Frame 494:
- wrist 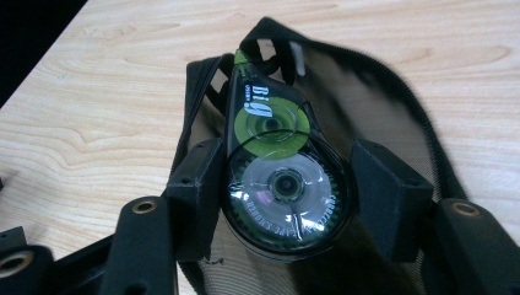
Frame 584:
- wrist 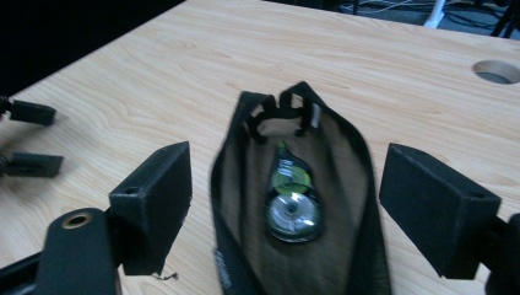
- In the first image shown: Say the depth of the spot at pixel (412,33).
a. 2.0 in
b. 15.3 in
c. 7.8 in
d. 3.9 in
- c
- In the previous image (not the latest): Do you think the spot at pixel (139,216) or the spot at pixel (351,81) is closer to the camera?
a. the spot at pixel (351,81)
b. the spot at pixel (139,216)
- b
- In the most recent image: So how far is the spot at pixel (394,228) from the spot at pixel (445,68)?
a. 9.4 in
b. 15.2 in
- a
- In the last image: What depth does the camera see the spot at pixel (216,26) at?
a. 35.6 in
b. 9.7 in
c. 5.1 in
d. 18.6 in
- d
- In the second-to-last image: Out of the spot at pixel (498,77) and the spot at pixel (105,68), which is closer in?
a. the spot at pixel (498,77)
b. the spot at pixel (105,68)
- a
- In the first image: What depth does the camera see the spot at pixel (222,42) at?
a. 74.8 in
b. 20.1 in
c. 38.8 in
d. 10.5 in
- d
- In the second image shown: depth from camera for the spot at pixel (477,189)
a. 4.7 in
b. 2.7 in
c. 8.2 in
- b
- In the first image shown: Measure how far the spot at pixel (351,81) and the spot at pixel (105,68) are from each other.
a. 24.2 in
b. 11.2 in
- b
